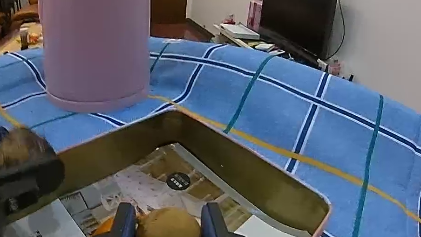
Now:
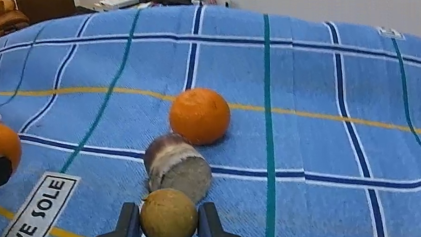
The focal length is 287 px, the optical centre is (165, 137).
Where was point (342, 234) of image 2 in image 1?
out of view
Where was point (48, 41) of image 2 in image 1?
[278, 82]
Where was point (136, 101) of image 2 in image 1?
[388, 207]
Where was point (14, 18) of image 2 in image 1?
hidden
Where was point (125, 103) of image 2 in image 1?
[379, 205]
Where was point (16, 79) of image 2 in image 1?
[226, 108]
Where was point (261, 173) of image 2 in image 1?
out of view
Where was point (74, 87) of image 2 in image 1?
[321, 160]
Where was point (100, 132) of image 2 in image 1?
[366, 235]
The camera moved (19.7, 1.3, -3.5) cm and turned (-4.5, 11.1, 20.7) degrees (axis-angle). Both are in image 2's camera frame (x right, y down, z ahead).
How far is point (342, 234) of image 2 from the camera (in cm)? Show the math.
Match in image 1: out of view, so can't triangulate
Depth by eye ≈ 14.0 cm
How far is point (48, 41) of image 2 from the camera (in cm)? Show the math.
Match in image 1: (278, 82)
Lens distortion: too large to triangulate
Depth by eye ≈ 35.5 cm
